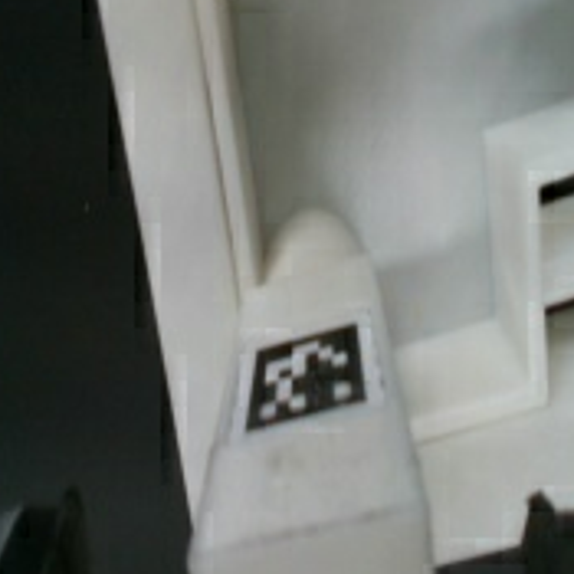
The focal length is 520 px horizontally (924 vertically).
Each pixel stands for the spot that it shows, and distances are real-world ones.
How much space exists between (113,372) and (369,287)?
0.296ft

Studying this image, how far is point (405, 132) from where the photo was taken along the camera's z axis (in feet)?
0.48

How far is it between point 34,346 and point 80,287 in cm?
1.9

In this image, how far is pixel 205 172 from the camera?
0.12 m

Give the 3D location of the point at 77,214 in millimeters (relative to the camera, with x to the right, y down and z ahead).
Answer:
(-63, -12, 153)

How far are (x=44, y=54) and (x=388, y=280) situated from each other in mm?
105

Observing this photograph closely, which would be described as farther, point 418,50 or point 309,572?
point 418,50

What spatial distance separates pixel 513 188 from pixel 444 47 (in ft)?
0.10

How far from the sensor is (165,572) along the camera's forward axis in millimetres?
175

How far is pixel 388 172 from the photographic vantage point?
14.7 centimetres

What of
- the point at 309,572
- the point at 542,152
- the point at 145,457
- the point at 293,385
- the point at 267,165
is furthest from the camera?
the point at 145,457

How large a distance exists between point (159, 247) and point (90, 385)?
0.179ft

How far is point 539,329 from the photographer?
0.13 m

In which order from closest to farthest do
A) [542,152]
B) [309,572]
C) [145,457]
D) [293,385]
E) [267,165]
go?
1. [309,572]
2. [293,385]
3. [542,152]
4. [267,165]
5. [145,457]

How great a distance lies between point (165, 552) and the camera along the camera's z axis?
17.4 cm

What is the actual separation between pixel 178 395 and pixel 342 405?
0.06 metres

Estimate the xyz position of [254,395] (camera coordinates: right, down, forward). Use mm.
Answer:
(-6, 11, 92)

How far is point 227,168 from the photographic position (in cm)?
12.1

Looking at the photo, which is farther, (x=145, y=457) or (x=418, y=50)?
(x=145, y=457)

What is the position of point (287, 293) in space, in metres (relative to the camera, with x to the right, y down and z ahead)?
(0.000, 0.001, 0.118)

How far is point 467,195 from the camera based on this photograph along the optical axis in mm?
148

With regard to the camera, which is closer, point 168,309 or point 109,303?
point 168,309

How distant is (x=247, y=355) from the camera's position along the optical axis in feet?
0.34
